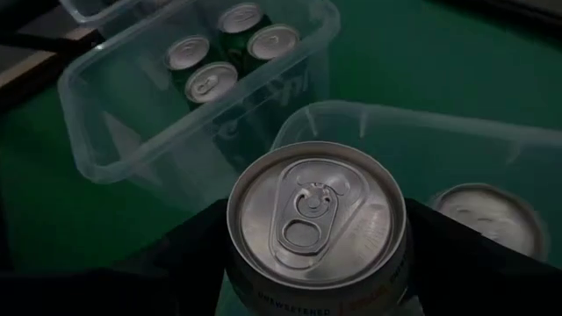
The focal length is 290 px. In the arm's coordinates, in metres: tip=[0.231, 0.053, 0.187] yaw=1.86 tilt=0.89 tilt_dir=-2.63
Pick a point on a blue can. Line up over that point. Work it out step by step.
Blue can: at (313, 216)
Spot straight below the gripper: (310, 208)
Gap right in the image ≈ 0.004 m
Gap up in the image ≈ -0.008 m
Image right, in the arm's axes = (cos(yaw), sin(yaw)) = (cos(1.86), sin(1.86)) = (-0.285, 0.958)
Image up, in the arm's axes = (-sin(yaw), cos(yaw)) = (-0.958, -0.285)
Move = gap right × image right + gap up × image up = 0.004 × (-0.285, 0.958) + (-0.008) × (-0.958, -0.285) = (0.007, 0.006) m
New position = tip + move = (0.231, 0.053) + (0.007, 0.006) = (0.238, 0.059) m
Distance to move = √(0.007² + 0.006²) = 0.009 m
Lined up before moving (within 0.02 m)? 0.009 < 0.02, so yes
